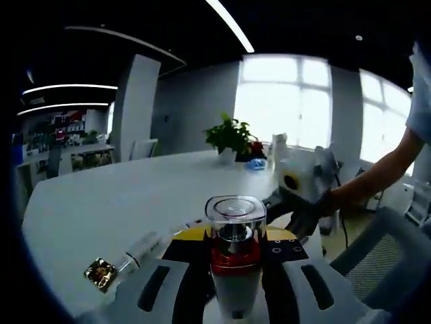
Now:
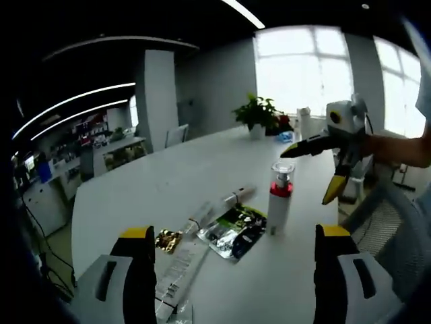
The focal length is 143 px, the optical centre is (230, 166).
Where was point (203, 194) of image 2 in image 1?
[152, 222]
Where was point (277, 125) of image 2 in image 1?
[249, 150]
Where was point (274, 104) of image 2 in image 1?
[249, 128]
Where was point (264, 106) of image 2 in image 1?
[238, 130]
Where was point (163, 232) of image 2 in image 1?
[98, 261]
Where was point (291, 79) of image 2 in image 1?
[270, 106]
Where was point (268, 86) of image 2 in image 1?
[246, 111]
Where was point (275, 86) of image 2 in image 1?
[253, 110]
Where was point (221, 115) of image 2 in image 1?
[194, 136]
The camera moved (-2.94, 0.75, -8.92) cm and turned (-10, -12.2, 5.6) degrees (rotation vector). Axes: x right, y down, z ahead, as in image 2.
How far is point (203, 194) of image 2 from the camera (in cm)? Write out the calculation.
In image 1: (152, 222)
Lens distortion: too large to triangulate
Depth by eye ≈ 45.5 cm
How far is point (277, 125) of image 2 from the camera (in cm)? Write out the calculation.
In image 1: (249, 150)
Lens distortion: small
Corrected for the turn = (249, 150) rotated by (10, 12.2, -5.6) degrees = (280, 119)
Parallax in y = 119 - 125 = -6 px, too small to triangulate
Depth by eye ≈ 107.2 cm
